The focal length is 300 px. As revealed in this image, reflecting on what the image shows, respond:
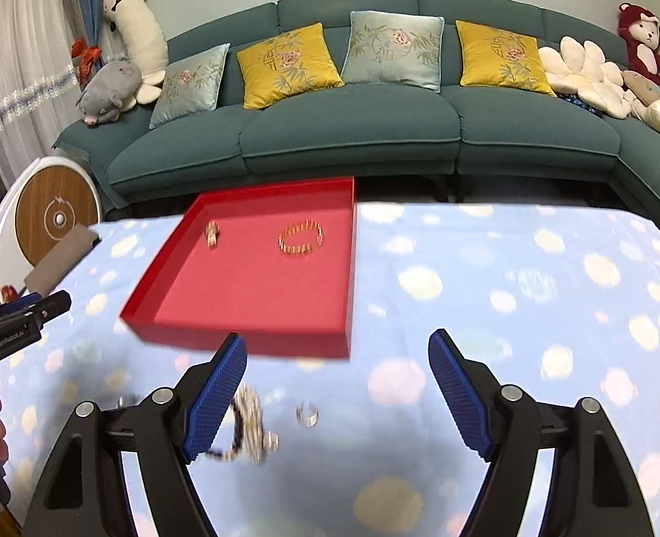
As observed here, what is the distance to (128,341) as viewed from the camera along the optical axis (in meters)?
0.298

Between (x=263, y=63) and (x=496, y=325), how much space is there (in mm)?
1298

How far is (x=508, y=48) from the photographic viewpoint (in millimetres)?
831

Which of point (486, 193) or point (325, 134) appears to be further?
point (486, 193)

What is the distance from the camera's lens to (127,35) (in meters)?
1.091

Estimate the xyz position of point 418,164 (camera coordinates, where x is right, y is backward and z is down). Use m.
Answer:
(0.280, -0.883, -0.329)

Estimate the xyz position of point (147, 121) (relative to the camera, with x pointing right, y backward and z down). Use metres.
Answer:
(-0.947, -1.196, -0.740)

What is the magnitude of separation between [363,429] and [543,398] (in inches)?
6.14

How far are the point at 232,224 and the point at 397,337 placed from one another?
30.0cm

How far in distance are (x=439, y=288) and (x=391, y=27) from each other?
1192 millimetres

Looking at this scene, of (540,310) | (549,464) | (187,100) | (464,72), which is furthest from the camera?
(187,100)

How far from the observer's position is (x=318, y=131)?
84.2 centimetres

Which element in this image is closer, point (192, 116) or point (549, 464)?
point (549, 464)

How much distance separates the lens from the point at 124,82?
0.964 meters

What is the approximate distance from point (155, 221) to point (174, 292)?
0.758 ft

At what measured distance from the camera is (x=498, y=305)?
0.878ft

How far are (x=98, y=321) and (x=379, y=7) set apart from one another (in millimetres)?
1585

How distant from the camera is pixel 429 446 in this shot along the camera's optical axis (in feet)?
0.617

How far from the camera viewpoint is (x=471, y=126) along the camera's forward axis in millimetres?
756

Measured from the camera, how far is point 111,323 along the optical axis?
1.049 feet

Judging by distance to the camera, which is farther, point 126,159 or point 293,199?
point 126,159

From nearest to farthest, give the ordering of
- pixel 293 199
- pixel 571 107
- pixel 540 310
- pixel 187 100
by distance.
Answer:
pixel 540 310
pixel 293 199
pixel 571 107
pixel 187 100

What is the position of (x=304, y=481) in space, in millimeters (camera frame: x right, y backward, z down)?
(-19, -182, 159)
